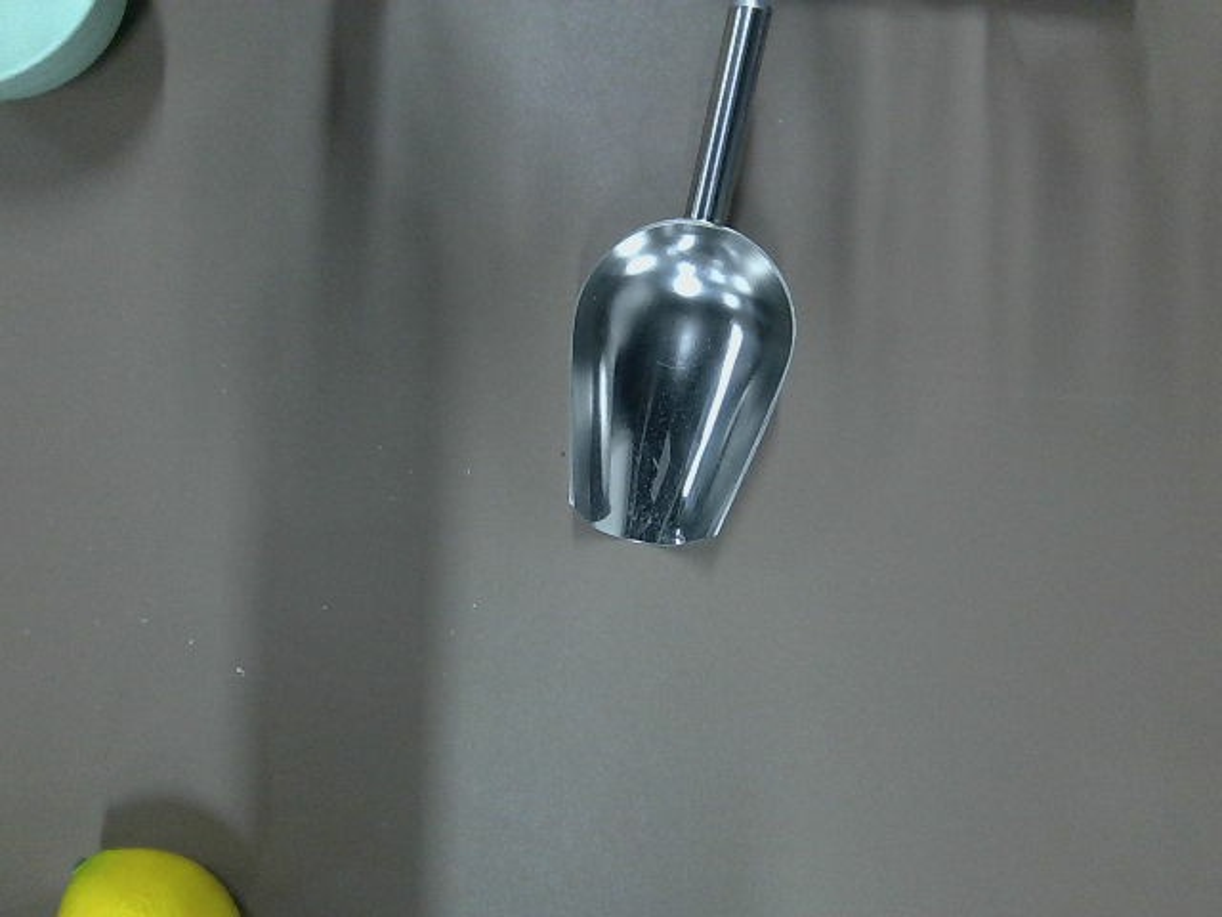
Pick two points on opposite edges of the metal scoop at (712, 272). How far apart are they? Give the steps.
Real size ≈ 8.0 cm
Opposite edges: (597, 267), (780, 275)
Size in pixels = √((780 - 597)² + (275 - 267)²) = 183 px
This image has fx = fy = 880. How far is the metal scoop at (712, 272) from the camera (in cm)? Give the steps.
Distance from the camera = focal length × real size / size in pixels = 880 × 8.0 / 183 = 38.5 cm
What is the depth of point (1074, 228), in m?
0.434
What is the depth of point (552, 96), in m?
0.426
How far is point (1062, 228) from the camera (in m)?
0.433
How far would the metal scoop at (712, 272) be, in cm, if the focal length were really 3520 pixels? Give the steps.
Distance from the camera = focal length × real size / size in pixels = 3520 × 8.0 / 183 = 153.9 cm
